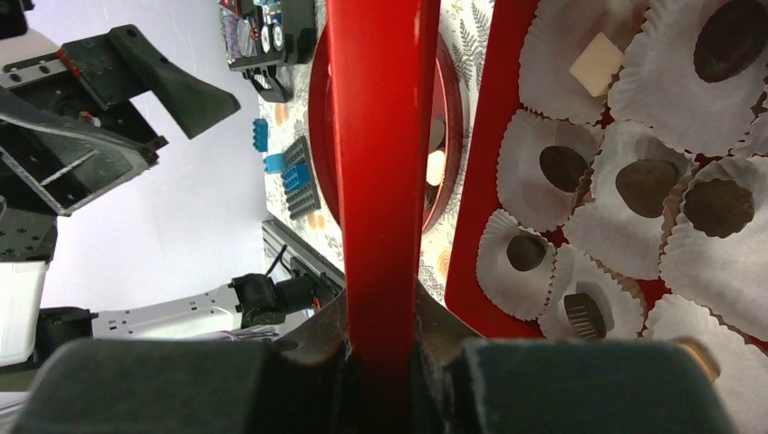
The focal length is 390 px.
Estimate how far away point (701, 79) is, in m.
0.199
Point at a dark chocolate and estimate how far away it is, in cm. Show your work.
Pixel: (718, 208)
Edges: (716, 236), (720, 180)
Span in the image = √((720 − 716)² + (236 − 180)²) = 56 px
Actual span ≈ 2.9 cm
Depth = focal length × actual span / span in the image = 390 × 2.9 / 56 = 20.2 cm
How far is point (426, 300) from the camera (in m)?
0.101
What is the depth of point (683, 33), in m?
0.202
